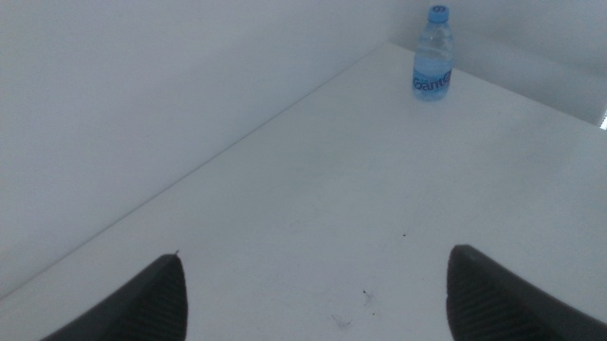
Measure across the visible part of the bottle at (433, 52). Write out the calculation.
Physical span ≈ 6.1 cm
Edges: (415, 51), (453, 55)
Span in the image = √((453 − 415)² + (55 − 51)²) = 38 px
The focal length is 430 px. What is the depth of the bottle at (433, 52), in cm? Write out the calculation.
Depth = focal length × physical span ÷ span in the image = 430 × 6.1 ÷ 38 = 69.0 cm
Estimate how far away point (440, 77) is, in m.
0.729
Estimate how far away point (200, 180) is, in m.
0.706
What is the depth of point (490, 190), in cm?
61.6
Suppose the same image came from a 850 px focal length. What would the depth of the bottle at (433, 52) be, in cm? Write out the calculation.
Depth = focal length × physical span ÷ span in the image = 850 × 6.1 ÷ 38 = 136.4 cm
